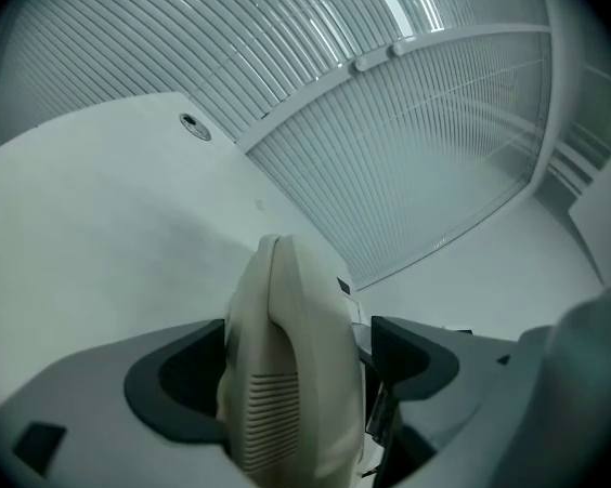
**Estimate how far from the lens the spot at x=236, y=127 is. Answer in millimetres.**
308 millimetres

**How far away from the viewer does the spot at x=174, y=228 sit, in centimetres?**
12.2 centimetres

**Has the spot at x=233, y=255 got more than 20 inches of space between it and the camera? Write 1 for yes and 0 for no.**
0

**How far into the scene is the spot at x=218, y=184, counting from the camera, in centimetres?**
21.3 centimetres

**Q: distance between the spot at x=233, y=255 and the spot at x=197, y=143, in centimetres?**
19.9 centimetres

